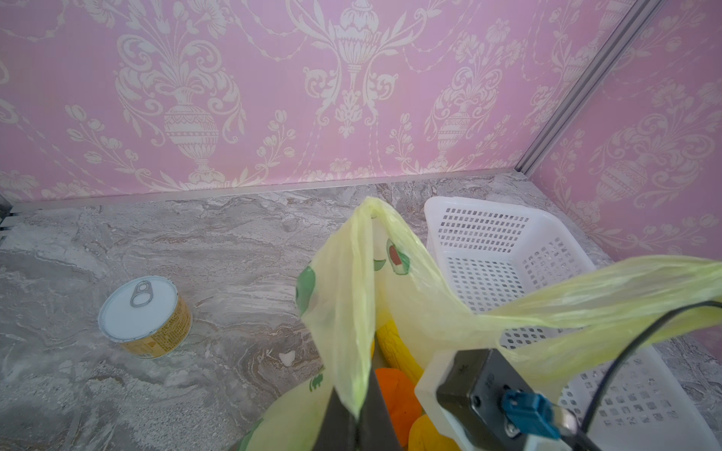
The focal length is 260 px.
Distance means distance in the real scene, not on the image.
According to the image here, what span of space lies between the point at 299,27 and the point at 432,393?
461 mm

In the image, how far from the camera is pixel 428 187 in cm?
64.3

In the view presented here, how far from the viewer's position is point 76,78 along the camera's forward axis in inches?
13.63

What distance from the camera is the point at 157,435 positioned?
0.907 feet

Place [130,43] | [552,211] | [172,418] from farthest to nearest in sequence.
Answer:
1. [552,211]
2. [130,43]
3. [172,418]

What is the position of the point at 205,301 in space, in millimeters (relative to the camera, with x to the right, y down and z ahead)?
(-226, 103, 372)

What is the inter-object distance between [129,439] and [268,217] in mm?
323

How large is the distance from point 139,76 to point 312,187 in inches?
12.57

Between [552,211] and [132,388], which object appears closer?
[132,388]

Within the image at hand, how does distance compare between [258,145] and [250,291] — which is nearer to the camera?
[250,291]

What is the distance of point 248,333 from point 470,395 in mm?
321

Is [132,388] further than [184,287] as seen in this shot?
No

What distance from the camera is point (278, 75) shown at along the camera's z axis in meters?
0.421

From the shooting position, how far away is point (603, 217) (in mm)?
655

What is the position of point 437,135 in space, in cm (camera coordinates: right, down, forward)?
(18.7, -20.4, 62.1)

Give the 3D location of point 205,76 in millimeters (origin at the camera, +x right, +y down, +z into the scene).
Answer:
(-243, -217, 390)

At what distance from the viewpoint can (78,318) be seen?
329 mm

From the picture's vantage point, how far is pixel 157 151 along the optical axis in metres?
0.447

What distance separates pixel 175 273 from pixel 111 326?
0.118m

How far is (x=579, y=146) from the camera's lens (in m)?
0.683

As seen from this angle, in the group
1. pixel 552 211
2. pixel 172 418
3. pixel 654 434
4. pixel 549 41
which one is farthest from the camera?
pixel 552 211

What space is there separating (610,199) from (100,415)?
997 mm

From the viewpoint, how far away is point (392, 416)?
0.892ft
